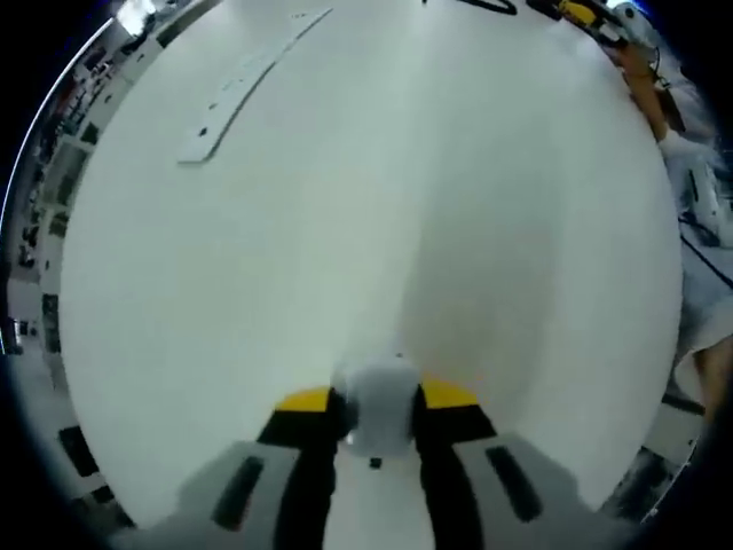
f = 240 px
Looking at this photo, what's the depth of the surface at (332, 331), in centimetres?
13.0 cm
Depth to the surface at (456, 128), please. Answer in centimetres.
13.7 cm
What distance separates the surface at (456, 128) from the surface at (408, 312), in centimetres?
12.7 cm
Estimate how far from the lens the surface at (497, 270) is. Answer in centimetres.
12.7 cm
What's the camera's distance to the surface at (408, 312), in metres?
0.128 m
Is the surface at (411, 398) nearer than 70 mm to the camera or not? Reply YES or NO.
NO
